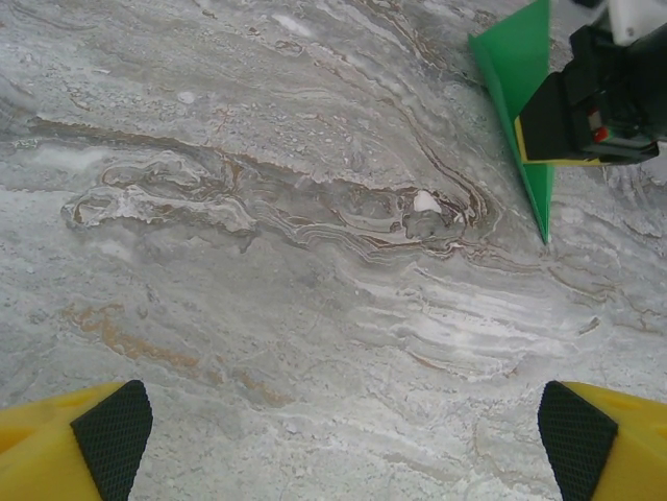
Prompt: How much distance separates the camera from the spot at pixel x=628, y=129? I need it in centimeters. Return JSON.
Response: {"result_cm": 23.2}

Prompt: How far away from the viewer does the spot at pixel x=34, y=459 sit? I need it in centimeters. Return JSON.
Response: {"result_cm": 6.0}

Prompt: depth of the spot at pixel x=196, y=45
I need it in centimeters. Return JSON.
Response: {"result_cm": 29.2}

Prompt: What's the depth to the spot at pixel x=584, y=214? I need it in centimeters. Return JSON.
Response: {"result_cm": 33.6}

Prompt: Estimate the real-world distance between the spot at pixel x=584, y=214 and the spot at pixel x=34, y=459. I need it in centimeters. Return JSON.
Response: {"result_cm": 37.7}

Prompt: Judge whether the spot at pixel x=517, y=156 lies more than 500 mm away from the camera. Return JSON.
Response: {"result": false}

